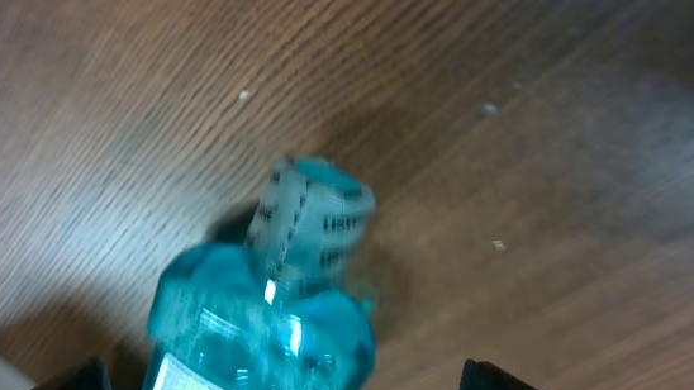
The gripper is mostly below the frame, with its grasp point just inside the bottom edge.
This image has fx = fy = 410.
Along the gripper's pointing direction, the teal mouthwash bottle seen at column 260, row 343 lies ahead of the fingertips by 3 cm.
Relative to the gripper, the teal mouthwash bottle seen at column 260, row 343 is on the left.
